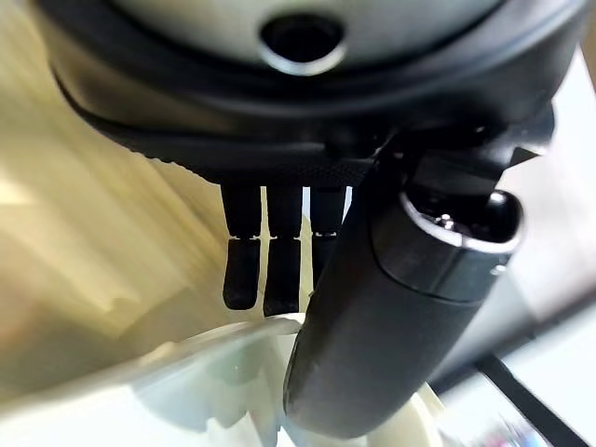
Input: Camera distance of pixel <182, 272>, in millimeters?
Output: About 158 mm.
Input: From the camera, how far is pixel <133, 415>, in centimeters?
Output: About 13.2 cm.
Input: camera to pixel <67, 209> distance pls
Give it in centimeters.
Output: About 12.4 cm.
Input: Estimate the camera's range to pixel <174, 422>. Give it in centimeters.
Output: About 14.3 cm.
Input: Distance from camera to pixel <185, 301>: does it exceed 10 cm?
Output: Yes.
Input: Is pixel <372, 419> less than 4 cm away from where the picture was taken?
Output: No.
